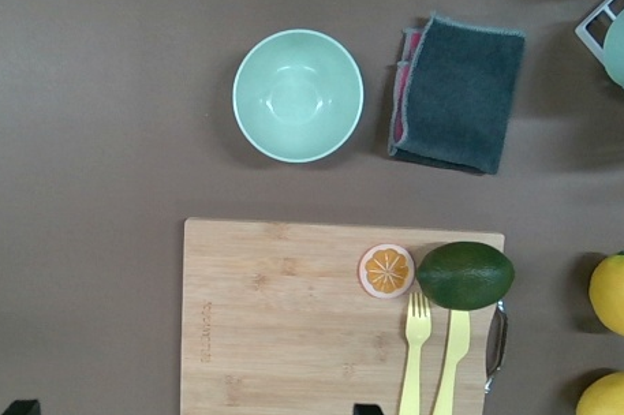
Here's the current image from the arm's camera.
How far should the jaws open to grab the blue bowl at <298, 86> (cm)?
12 cm
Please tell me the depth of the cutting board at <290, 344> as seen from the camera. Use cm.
56 cm
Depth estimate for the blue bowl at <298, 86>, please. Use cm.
52 cm
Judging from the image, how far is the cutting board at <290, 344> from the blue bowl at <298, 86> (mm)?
266 mm
